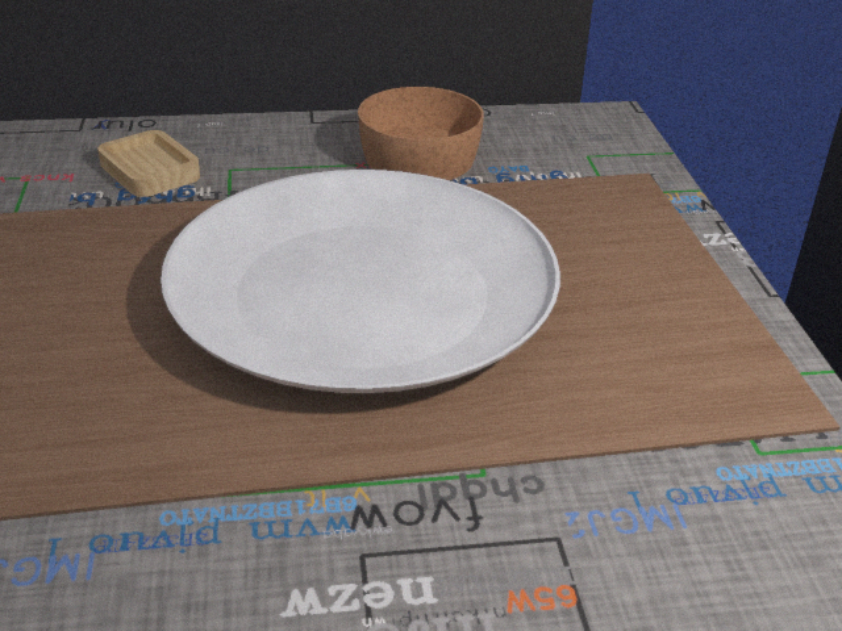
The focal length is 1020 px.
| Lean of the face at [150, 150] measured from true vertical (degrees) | 89 degrees |
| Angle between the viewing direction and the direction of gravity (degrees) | 54 degrees |
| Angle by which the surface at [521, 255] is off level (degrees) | 26 degrees |
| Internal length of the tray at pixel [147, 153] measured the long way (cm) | 6.4 cm |
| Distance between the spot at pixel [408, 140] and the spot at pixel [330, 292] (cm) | 16.9 cm |
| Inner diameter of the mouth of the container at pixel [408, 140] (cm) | 9.9 cm |
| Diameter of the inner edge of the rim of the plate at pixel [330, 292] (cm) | 25.8 cm |
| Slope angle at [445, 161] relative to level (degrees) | 81 degrees |
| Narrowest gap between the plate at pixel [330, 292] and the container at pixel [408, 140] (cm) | 2.5 cm |
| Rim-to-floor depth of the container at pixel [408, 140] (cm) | 3.5 cm |
